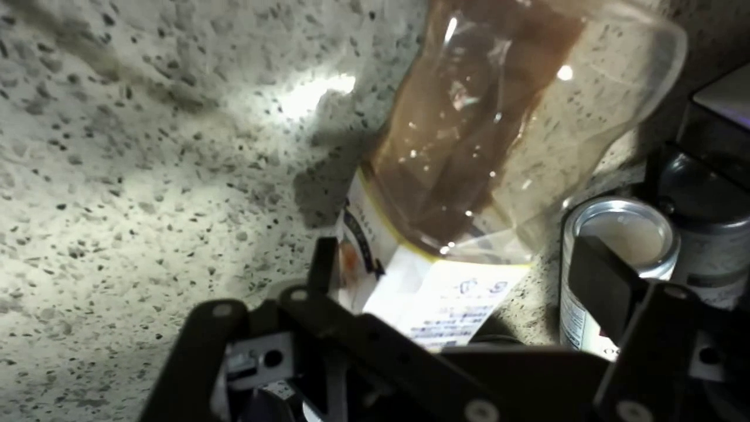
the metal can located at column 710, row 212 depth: 208 mm
